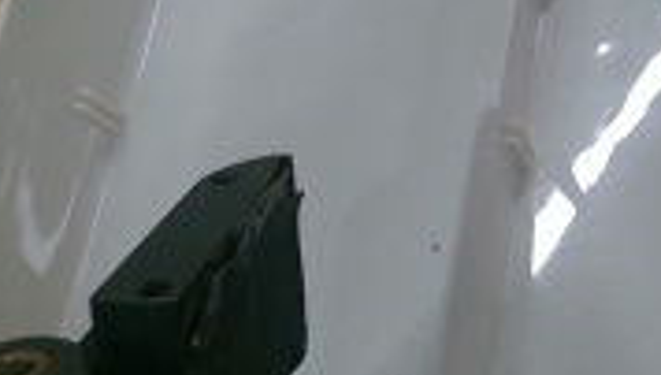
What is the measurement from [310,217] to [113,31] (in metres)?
0.055

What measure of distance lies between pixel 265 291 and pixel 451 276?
0.204ft

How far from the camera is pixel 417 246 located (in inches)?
5.85

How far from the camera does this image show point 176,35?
0.588 feet

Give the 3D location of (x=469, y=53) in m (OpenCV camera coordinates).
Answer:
(0.028, -0.026, 0.157)

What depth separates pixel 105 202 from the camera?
0.172 m

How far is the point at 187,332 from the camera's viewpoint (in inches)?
2.97

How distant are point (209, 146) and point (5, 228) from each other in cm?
3.9

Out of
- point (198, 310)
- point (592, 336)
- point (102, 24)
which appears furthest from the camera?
point (102, 24)

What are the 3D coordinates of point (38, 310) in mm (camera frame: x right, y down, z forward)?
(-52, 23, 161)

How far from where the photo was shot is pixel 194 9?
0.180 metres

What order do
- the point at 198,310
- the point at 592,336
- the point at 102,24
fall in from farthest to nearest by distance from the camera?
the point at 102,24 → the point at 592,336 → the point at 198,310

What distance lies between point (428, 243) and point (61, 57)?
0.075 m

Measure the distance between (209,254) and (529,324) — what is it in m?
0.075

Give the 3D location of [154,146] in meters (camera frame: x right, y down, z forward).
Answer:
(-0.034, -0.008, 0.173)

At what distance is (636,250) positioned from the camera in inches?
5.30

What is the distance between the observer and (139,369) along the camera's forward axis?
0.076m

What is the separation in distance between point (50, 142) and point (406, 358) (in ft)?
0.250

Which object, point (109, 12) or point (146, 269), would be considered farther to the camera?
point (109, 12)

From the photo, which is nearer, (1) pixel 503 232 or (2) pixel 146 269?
(2) pixel 146 269

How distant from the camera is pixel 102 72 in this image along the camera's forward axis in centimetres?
17.1

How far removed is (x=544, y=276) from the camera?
13.9cm

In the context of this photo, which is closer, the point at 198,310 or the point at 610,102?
the point at 198,310
